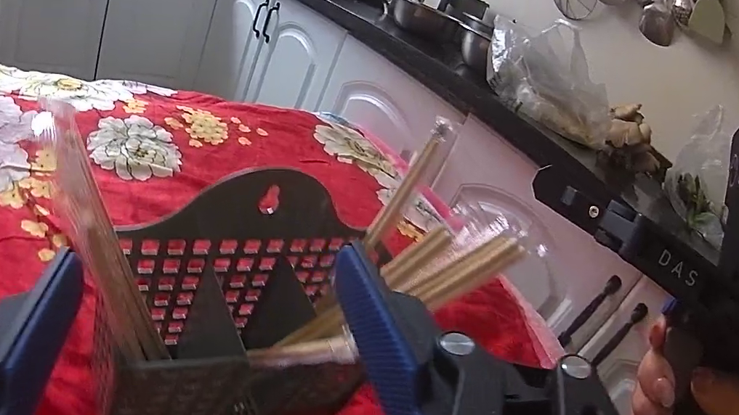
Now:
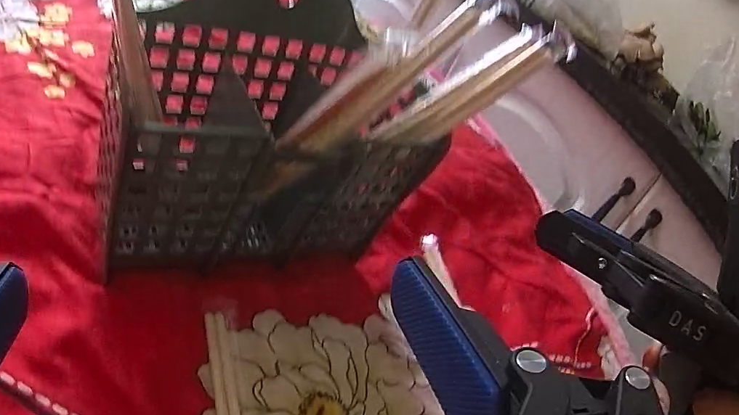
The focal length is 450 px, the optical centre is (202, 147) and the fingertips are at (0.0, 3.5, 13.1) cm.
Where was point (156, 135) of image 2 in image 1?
[145, 371]
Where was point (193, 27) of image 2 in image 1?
[177, 241]
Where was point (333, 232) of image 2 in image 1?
[314, 398]
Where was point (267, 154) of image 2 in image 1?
[245, 369]
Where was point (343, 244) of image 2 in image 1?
[324, 402]
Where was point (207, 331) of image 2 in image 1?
out of view
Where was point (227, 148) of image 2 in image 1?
[209, 371]
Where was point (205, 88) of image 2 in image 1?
[190, 285]
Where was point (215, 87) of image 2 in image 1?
[199, 287]
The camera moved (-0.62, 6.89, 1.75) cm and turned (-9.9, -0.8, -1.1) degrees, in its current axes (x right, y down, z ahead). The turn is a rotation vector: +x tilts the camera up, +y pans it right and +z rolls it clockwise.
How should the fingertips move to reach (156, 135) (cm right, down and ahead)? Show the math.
Match in image 1: (145, 371)
Lens distortion: too large to triangulate
Depth ≈ 17.1 cm
Right of the camera = (x - centre x) · depth / focal length = (156 - 202) · 17.1 / 450 = -1.7 cm
Down from the camera = (y - centre y) · depth / focal length = (135 - 147) · 17.1 / 450 = -0.5 cm
From the fingertips = (right, down, depth) - fingertips = (-1.7, -0.5, 17.1) - (0.0, 3.5, 13.1) = (-1.7, -4.0, 4.0) cm
If I closed now, would that point be between the fingertips? no
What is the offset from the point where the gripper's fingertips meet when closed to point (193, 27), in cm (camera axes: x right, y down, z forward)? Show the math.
Match in image 1: (177, 241)
Lens distortion: small
Without the rotation = (177, 241) rotated by (9.9, 0.8, 1.1) degrees = (183, 161)
Parallax in y = 161 - 27 = 134 px
Pixels from centre = 161 - 147 = 14 px
Depth = (focal length · move down - pixels from centre · move ahead) / parallax = (450 · 6.89 - 14 · 1.75) / 134 = (3100.5 - 24.5) / 134 = 3076 / 134 = 23.0 cm
Right of the camera ≈ -0.5 cm
Down from the camera ≈ -6.3 cm
From the fingertips = (right, down, depth) - fingertips = (-0.5, -6.3, 23.0) - (0.0, 3.5, 13.1) = (-0.5, -9.8, 9.9) cm
If I closed now, would that point be between the fingertips? no
